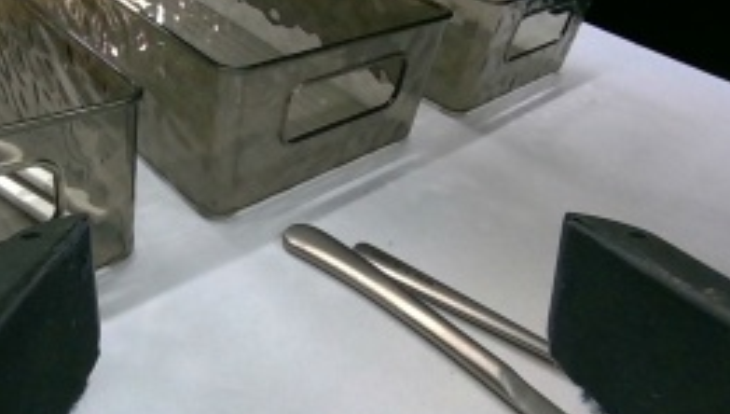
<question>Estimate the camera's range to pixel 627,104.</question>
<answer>It's roughly 47.8 centimetres from the lens.</answer>
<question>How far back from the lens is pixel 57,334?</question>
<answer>Estimated at 7.7 centimetres.</answer>
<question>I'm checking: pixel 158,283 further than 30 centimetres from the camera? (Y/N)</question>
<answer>N</answer>
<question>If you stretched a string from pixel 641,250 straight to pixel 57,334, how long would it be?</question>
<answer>Looks like 8.1 centimetres.</answer>
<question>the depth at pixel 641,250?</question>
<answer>Roughly 8.9 centimetres from the viewpoint.</answer>
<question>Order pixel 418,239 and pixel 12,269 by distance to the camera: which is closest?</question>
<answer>I'd say pixel 12,269.</answer>
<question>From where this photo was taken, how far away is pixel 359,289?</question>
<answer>Close to 25.8 centimetres.</answer>
